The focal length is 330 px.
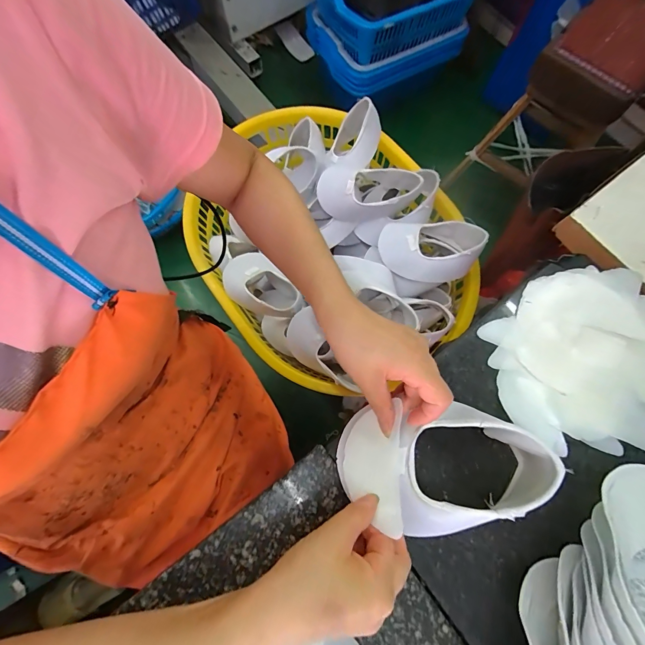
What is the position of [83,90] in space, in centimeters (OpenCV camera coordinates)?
(-13.0, -12.6, 17.9)

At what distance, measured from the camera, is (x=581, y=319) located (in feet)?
1.146

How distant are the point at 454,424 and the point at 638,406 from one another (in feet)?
0.651

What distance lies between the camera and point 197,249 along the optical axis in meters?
0.662

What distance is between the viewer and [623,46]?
736mm

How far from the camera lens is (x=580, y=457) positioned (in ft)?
1.004

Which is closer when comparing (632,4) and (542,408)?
(542,408)

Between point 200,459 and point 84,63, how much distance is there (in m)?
0.403

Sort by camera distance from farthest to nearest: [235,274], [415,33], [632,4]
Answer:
[415,33], [632,4], [235,274]

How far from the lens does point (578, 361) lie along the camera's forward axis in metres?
0.336

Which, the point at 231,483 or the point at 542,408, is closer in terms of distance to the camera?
the point at 542,408

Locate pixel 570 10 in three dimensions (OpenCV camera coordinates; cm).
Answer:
(74.5, -93.8, 98.8)

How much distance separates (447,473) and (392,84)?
1394 mm

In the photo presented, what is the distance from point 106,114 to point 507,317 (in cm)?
38.4

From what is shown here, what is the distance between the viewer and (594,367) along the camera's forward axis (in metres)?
0.333

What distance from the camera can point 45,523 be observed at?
35.4 centimetres

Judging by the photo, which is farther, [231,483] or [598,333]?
[231,483]

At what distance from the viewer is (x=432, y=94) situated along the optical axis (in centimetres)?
126.3

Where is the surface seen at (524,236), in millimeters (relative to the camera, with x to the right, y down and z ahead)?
(318, -135, 519)

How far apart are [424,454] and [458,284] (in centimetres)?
41.5

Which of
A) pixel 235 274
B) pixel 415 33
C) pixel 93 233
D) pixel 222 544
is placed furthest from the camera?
pixel 415 33

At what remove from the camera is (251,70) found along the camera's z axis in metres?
1.349

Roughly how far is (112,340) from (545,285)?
0.416 meters
